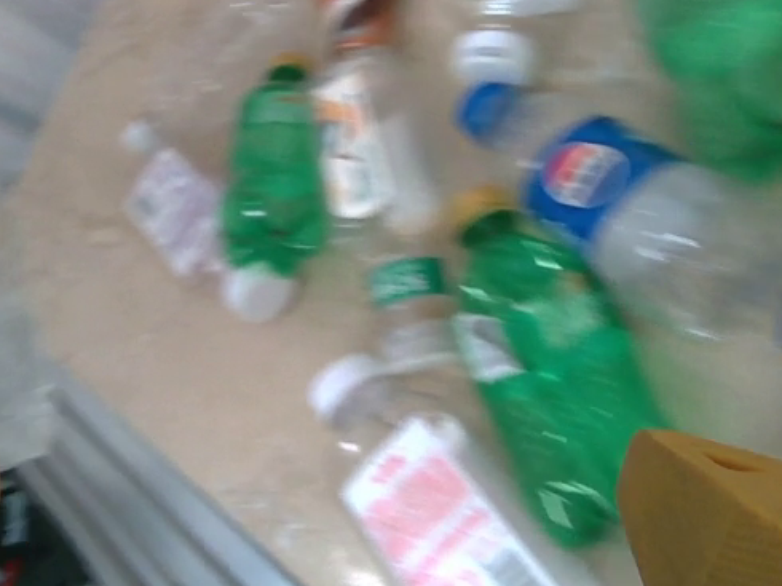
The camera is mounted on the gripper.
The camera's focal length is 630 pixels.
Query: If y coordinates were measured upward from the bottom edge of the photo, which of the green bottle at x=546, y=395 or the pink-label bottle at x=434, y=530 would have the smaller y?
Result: The pink-label bottle
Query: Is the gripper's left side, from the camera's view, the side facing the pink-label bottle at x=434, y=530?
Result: No
